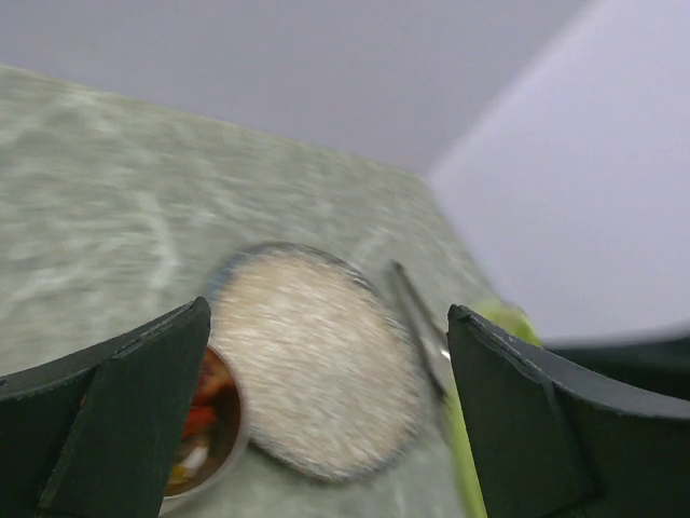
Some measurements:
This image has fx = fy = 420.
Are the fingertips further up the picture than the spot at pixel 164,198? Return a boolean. False
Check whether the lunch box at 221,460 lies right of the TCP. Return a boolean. False
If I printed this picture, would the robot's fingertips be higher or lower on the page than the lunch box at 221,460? Higher
